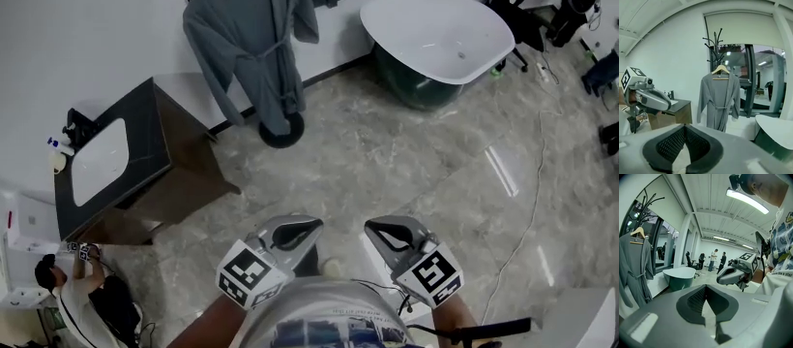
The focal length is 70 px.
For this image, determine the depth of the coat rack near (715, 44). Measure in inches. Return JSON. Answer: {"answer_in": 30.3}
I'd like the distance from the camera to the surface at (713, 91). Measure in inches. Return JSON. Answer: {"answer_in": 29.1}
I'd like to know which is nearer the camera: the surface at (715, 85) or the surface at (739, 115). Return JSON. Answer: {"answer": "surface at (715, 85)"}
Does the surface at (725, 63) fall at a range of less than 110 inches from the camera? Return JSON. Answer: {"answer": true}
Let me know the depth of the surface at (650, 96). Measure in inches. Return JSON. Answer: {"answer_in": 5.1}
